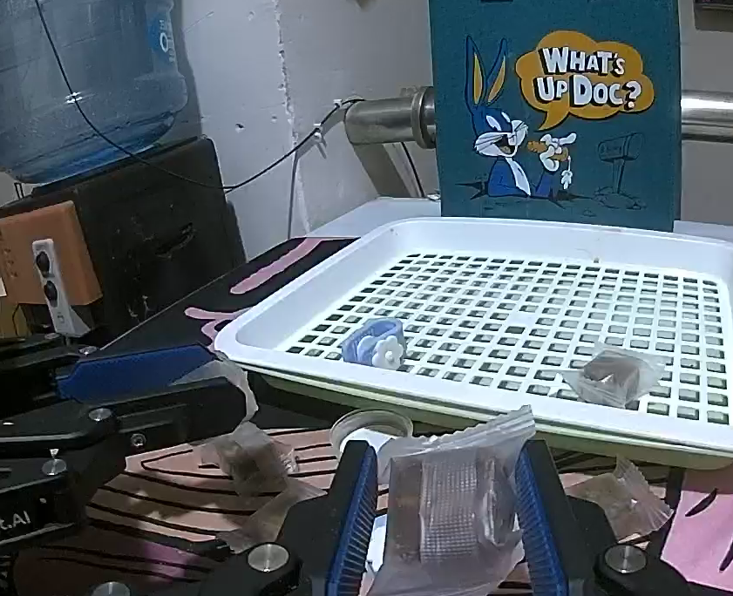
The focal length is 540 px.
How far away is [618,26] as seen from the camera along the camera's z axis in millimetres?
432

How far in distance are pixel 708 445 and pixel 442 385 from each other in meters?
0.120

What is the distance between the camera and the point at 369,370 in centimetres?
26.0

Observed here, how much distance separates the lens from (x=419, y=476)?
12.1 cm

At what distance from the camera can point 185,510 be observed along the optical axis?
0.238 meters

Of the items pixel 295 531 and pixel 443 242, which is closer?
pixel 295 531

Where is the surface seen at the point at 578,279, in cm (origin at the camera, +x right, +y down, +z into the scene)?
(15.9, -1.5, 38.3)

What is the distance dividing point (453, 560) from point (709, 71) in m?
1.685

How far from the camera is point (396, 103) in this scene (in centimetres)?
68.1

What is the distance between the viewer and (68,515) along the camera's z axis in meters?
0.107

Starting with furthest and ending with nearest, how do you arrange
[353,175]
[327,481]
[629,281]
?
[353,175] > [629,281] > [327,481]

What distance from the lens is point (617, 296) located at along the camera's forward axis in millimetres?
347

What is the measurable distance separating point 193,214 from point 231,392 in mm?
506

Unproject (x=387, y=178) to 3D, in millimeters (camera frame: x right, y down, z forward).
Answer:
(30, -187, 826)

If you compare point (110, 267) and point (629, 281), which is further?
point (110, 267)

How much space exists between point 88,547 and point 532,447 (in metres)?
0.223

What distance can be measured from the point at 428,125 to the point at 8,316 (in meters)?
0.853

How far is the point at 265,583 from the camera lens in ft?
0.238

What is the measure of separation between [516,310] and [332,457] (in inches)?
6.57

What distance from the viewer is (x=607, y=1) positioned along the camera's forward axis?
1.405ft

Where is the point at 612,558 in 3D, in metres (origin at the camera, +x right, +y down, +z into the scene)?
(0.038, 0.041, 0.071)

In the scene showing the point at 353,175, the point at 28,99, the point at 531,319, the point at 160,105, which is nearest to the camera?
the point at 531,319

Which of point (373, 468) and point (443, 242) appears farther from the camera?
point (443, 242)
